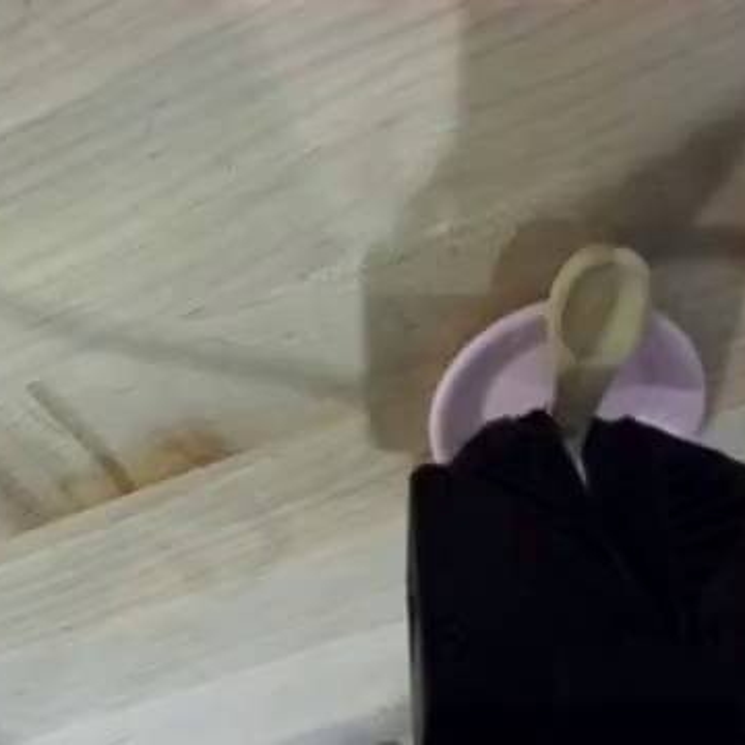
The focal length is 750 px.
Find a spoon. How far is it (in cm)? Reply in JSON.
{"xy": [599, 307], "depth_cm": 18.9}
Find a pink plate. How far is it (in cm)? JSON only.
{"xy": [497, 375], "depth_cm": 21.3}
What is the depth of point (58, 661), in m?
0.27
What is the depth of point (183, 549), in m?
0.25
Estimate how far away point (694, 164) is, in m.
0.19
